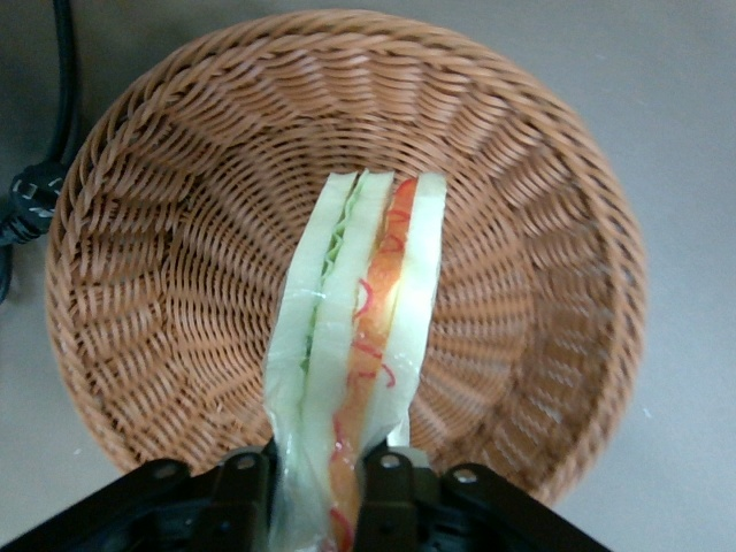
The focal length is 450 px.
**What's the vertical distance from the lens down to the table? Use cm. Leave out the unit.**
25.7

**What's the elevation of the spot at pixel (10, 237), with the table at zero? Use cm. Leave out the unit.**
1.8

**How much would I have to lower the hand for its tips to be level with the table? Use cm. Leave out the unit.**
11.4

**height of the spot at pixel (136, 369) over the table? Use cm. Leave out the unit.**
3.2

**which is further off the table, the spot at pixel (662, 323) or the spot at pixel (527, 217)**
spot at pixel (527, 217)

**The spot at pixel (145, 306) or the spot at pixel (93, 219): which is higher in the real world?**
spot at pixel (93, 219)

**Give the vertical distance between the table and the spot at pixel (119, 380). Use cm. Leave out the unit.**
4.0

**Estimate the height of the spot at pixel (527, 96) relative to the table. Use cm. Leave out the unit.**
5.4

